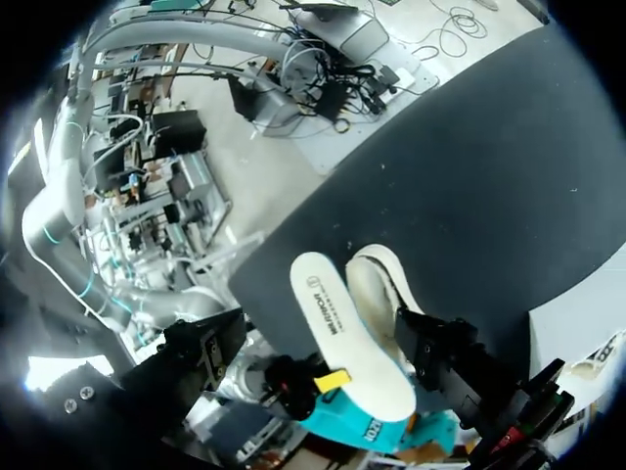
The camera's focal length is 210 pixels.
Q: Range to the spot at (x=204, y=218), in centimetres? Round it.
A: 206
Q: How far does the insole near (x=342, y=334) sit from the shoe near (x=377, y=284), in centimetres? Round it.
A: 10
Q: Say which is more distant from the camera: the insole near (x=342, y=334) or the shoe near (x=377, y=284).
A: shoe
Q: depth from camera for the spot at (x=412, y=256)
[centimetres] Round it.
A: 29
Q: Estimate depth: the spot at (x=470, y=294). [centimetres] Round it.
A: 25
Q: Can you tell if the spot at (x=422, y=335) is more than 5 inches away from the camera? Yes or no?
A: no
